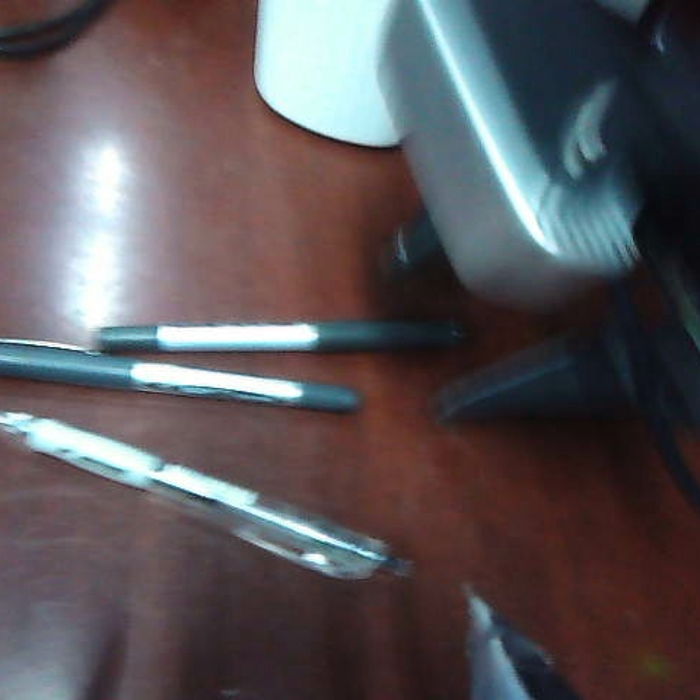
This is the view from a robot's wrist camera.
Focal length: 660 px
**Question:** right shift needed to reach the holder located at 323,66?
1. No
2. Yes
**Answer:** 2.

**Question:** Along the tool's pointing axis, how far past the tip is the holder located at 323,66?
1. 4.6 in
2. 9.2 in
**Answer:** 2.

